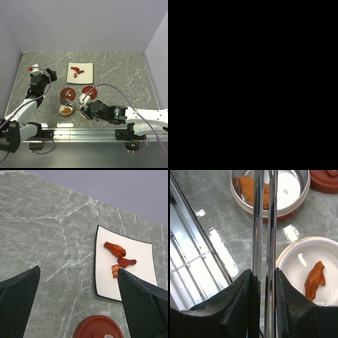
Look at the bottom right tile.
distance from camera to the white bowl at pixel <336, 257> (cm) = 25.6
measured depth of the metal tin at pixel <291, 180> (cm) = 28.9
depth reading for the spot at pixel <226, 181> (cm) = 31.8
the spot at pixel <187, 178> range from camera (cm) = 32.7
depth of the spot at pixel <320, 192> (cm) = 29.6
